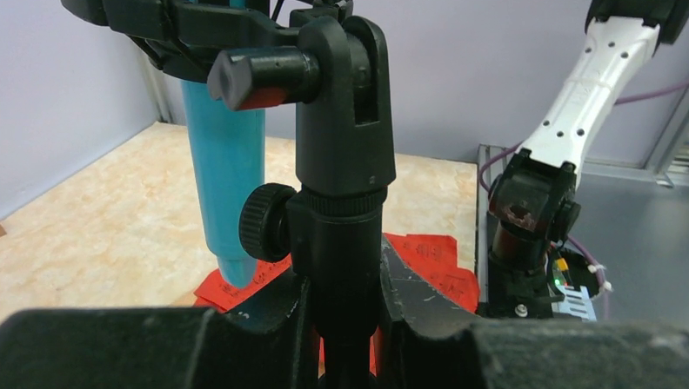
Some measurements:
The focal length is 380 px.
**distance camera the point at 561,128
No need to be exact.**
Depth: 16 in.

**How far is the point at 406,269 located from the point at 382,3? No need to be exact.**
Best guess: 25 in.

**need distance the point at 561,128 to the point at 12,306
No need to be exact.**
They're about 26 in apart.

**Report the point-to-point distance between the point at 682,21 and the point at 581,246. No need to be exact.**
11 in

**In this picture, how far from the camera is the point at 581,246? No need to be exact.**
20 in, roughly.

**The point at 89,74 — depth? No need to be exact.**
Looks like 28 in.

